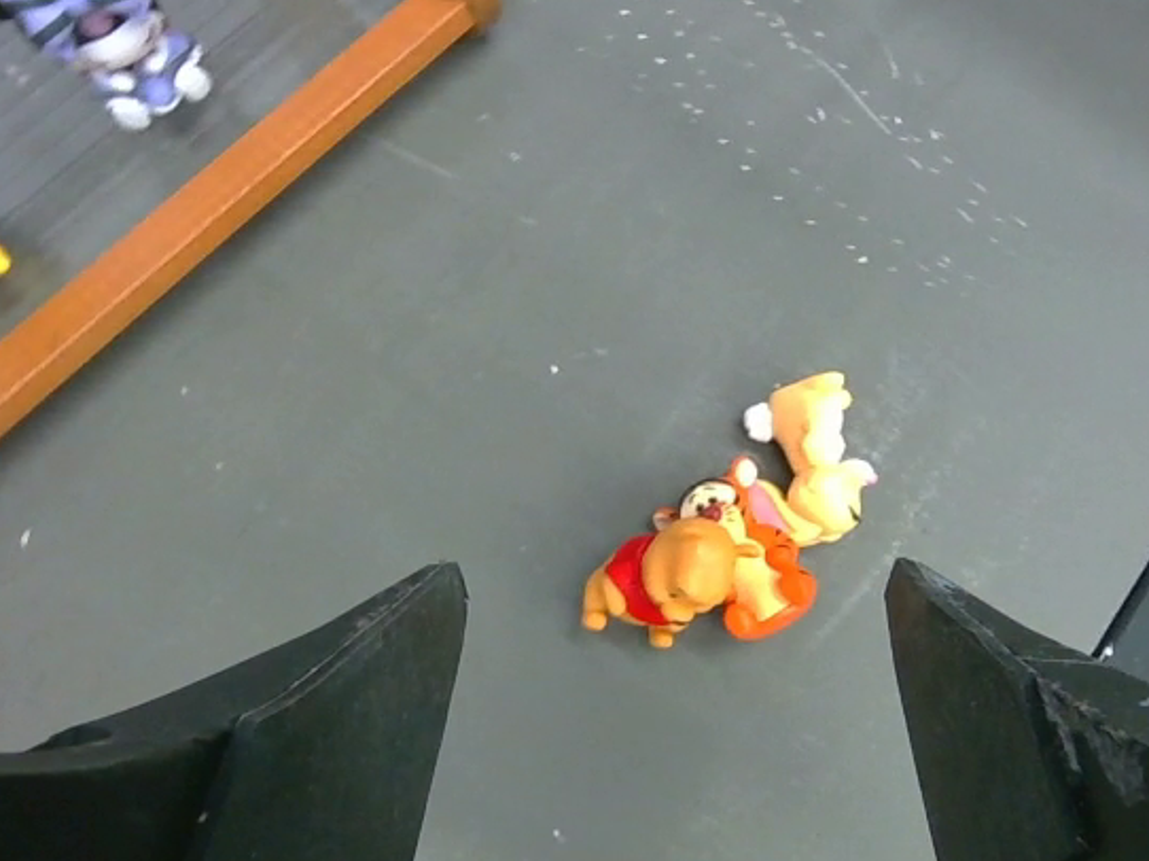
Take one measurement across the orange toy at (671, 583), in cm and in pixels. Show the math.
Actual size ~ 2.8 cm
Edge pixels: (635, 537), (696, 616)
Apparent size = sqrt((696 - 635)**2 + (616 - 537)**2) = 100 px
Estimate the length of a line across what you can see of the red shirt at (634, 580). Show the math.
Actual size ~ 2.3 cm
Edge pixels: (629, 539), (640, 621)
Apparent size = sqrt((640 - 629)**2 + (621 - 539)**2) = 83 px
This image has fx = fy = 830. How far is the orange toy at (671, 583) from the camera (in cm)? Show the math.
Distance from the camera = focal length * actual size / apparent size = 830 * 2.8 / 100 = 23.2 cm
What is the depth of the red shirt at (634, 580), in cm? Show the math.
Distance from the camera = focal length * actual size / apparent size = 830 * 2.3 / 83 = 23.0 cm
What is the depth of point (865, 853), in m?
0.245
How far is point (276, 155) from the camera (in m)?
0.251
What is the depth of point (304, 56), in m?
0.284
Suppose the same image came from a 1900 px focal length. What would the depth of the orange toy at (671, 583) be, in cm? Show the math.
Distance from the camera = focal length * actual size / apparent size = 1900 * 2.8 / 100 = 53.2 cm
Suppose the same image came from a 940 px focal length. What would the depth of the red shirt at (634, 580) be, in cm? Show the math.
Distance from the camera = focal length * actual size / apparent size = 940 * 2.3 / 83 = 26.0 cm
